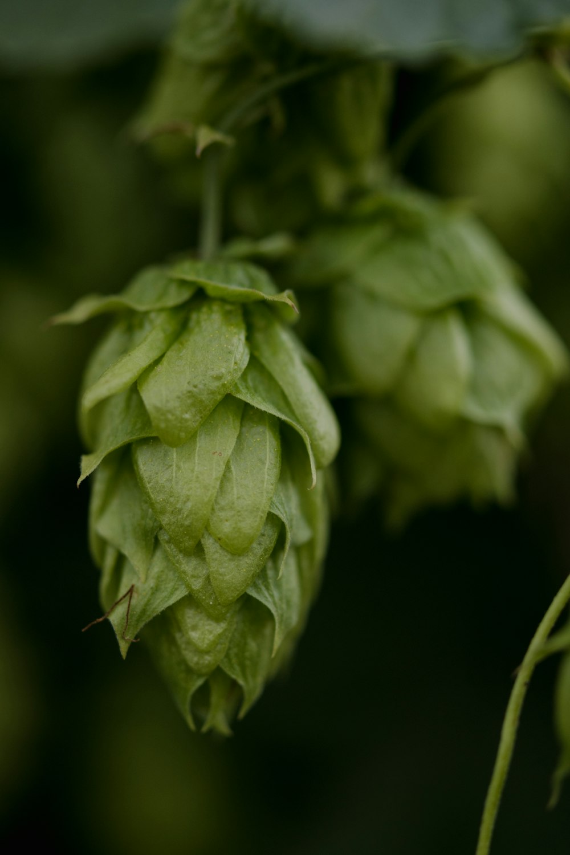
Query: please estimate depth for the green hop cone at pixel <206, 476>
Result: 12.2 centimetres
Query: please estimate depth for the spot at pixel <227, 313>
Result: 13.0 centimetres
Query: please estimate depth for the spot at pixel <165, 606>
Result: 12.4 centimetres
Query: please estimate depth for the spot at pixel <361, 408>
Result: 15.5 centimetres
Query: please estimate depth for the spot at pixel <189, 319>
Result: 13.1 centimetres
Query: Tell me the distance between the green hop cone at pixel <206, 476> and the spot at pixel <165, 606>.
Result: 1.2 centimetres
